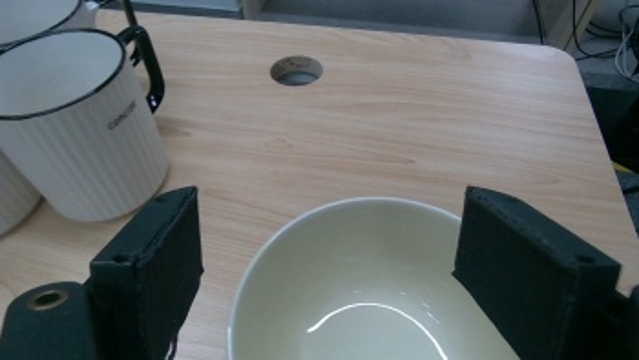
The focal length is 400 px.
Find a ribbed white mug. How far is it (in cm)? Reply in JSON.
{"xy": [62, 128], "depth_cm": 20.3}
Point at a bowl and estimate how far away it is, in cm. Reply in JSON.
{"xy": [362, 329], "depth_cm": 20.3}
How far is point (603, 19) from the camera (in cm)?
151.2
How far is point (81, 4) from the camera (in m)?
0.273
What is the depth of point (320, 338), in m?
0.200
